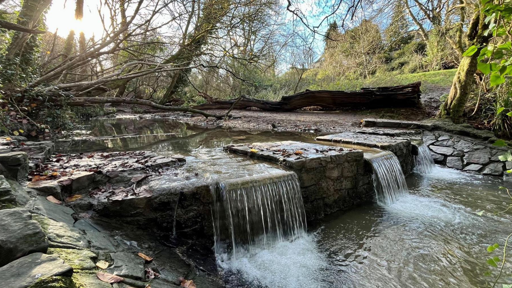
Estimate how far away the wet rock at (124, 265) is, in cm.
191.2
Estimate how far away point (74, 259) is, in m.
1.634
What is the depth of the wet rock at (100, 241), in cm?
211.2
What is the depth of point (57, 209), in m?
2.223
